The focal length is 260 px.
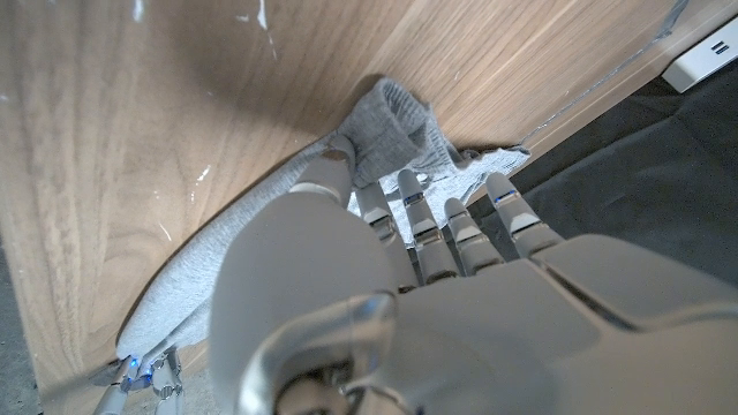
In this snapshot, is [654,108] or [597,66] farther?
[654,108]

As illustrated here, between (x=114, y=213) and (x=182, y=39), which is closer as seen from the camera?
(x=182, y=39)

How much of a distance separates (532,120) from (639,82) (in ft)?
1.001

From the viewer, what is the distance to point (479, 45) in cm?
14.6

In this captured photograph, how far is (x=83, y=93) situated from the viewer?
76mm

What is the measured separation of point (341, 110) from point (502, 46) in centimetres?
11.0

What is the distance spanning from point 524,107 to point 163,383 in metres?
0.504

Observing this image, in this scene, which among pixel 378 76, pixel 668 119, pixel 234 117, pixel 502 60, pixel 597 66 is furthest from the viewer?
pixel 668 119

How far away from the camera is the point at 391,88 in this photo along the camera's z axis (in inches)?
5.07

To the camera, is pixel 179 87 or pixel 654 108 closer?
pixel 179 87

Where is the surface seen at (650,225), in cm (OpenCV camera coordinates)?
(53.0, 0.9, 48.1)

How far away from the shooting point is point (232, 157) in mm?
125

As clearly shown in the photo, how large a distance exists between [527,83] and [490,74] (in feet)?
0.227

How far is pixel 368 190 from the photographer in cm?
14.6

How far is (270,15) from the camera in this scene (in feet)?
0.270

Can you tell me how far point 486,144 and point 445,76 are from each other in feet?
0.604

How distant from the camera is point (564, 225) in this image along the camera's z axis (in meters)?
0.565

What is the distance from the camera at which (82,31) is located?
6.5 cm

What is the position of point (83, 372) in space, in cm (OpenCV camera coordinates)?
(-31.6, 15.5, 28.3)

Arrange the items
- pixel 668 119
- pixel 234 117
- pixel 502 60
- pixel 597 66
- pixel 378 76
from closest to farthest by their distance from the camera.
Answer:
pixel 234 117
pixel 378 76
pixel 502 60
pixel 597 66
pixel 668 119

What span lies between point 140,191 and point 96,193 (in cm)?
1.4

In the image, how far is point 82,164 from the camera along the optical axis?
0.303ft

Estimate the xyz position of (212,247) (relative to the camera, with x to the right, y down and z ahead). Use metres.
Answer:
(-0.101, 0.016, 0.165)
